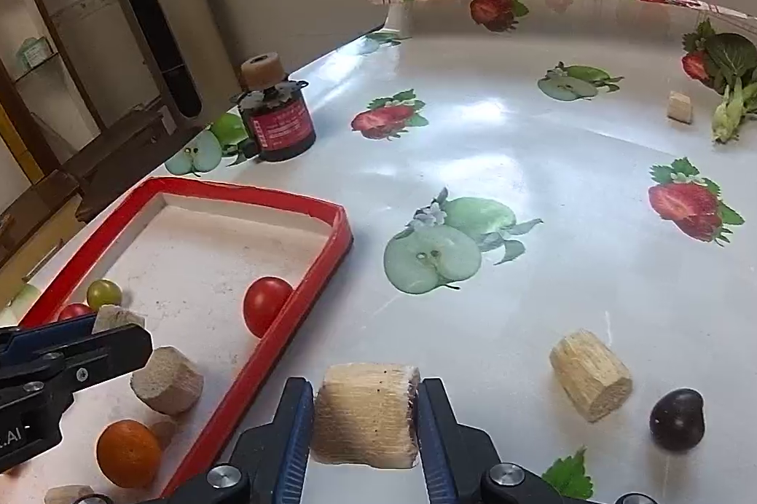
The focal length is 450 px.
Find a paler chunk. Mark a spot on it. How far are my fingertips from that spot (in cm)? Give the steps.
Where the fingertips would meet: at (364, 399), depth ≈ 12.9 cm
Paler chunk: at (366, 423), depth ≈ 12.2 cm
Forward = object depth - fingertip depth = 12.2 - 12.9 = -0.7 cm
Right of the fingertips ≈ 0.0 cm
Down from the fingertips ≈ 0.5 cm
Straight-line distance = sqrt(forward^2 + right^2 + down^2) = sqrt((-0.7)^2 + 0.0^2 + 0.5^2) = 0.9 cm
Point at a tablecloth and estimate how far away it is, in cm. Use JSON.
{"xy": [568, 225], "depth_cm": 26.0}
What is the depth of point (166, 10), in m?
1.487
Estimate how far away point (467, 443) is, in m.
0.092
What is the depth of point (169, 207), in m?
0.369
